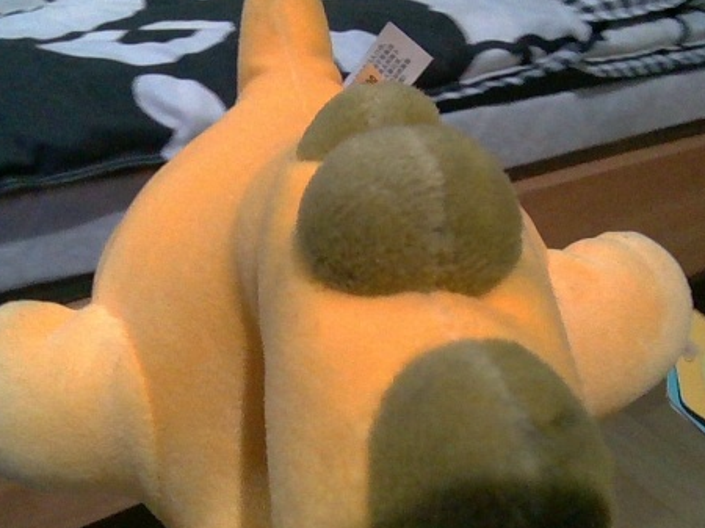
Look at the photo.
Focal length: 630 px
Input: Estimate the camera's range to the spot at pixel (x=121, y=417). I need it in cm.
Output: Depth: 12.3 cm.
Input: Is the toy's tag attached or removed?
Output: Still attached
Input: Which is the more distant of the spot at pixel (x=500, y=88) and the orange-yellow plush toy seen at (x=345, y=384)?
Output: The spot at pixel (x=500, y=88) is deeper.
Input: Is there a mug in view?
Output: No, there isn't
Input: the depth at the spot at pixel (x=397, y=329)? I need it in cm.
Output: That's 6.1 cm.
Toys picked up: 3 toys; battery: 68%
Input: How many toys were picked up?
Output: 3 toys
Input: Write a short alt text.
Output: A yellow-orange plush toy with fuzzy olive-green bumps, seen up close beside a bed with black-and-white bedding.
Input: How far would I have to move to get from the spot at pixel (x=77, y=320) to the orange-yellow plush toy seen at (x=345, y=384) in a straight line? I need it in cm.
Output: Roughly 9.5 cm in a straight line.
